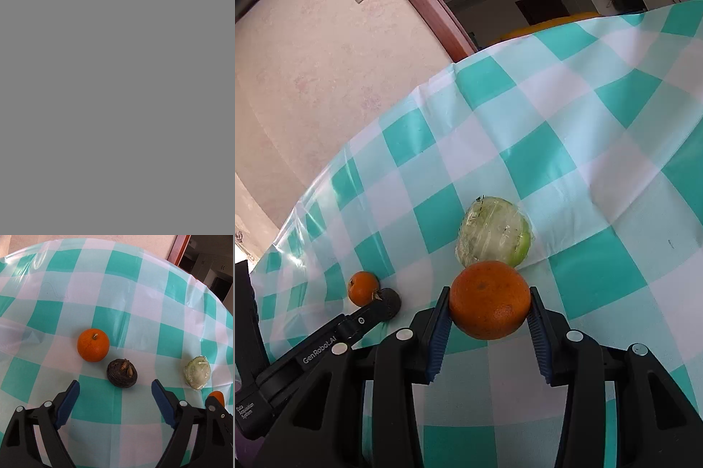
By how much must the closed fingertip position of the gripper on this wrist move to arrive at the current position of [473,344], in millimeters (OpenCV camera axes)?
(-11, 39, 18)

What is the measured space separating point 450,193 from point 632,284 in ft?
0.61

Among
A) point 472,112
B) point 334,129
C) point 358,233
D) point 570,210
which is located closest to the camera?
point 570,210

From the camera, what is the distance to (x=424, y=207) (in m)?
0.24

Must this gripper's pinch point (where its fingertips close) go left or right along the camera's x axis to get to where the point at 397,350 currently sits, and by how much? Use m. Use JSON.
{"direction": "left", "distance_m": 0.040}

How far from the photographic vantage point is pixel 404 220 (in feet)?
0.83

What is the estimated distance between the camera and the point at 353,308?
0.892 ft

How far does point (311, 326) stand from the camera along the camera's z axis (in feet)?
0.93

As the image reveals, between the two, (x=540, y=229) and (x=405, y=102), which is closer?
(x=540, y=229)

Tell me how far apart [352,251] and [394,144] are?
0.513 ft

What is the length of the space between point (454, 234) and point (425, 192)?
0.06m

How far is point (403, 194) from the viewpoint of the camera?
25.2 centimetres

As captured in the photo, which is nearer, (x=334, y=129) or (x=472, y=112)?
(x=472, y=112)

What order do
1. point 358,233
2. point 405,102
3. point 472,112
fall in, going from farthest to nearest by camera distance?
1. point 358,233
2. point 405,102
3. point 472,112

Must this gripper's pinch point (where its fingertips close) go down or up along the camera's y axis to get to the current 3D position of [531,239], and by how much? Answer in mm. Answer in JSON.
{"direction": "up", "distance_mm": 35}

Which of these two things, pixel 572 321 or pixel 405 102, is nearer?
pixel 572 321

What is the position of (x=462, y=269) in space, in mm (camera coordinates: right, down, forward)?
(-7, 32, 203)

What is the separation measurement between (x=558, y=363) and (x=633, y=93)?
0.20 meters

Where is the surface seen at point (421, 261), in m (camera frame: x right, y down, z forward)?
(-0.052, 0.030, 0.240)

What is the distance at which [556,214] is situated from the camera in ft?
0.56

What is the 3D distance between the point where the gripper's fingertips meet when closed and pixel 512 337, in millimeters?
33

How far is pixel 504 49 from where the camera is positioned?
18.3 centimetres

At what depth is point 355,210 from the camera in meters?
0.27

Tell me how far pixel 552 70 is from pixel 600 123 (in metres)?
0.08

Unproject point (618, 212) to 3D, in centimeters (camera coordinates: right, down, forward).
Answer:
(10.7, -1.6, 13.4)

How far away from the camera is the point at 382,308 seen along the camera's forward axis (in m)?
0.20

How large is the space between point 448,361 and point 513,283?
3.64 inches
